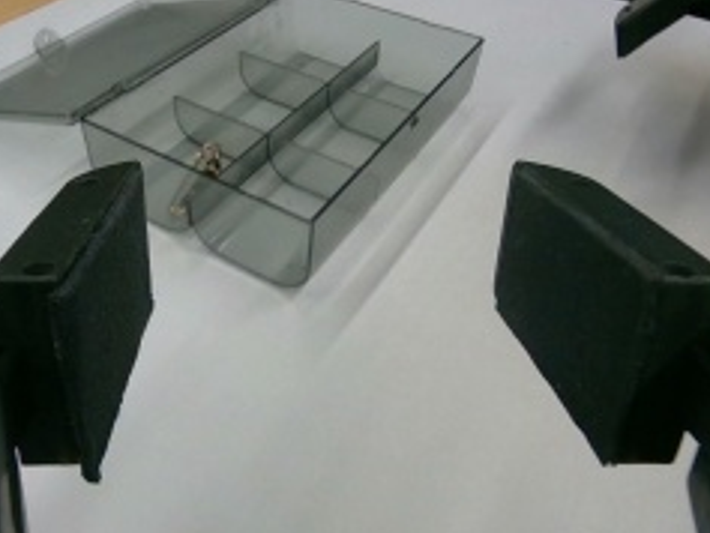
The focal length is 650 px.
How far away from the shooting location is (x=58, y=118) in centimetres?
28.4

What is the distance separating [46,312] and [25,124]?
32.4 cm

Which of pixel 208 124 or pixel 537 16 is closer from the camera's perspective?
pixel 208 124

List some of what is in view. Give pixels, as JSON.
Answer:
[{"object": "clear compartment box", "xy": [289, 136]}]

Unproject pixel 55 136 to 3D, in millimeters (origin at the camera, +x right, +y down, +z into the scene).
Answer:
(-164, -72, 338)

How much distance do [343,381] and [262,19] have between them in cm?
23.2

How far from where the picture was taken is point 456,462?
0.768 feet

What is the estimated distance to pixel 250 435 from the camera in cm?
23.2

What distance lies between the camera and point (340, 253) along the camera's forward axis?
0.30 m

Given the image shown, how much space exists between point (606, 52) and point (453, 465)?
336 mm

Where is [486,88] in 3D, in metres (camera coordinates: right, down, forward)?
(0.080, -0.111, 0.411)

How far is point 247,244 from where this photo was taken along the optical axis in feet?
0.89

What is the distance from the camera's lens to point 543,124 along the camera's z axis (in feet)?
1.28

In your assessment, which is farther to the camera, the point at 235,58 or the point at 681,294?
the point at 235,58

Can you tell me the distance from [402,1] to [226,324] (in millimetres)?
328

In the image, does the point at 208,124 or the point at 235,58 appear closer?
the point at 208,124

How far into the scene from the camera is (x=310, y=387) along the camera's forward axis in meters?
0.25

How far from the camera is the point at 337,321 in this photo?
272mm
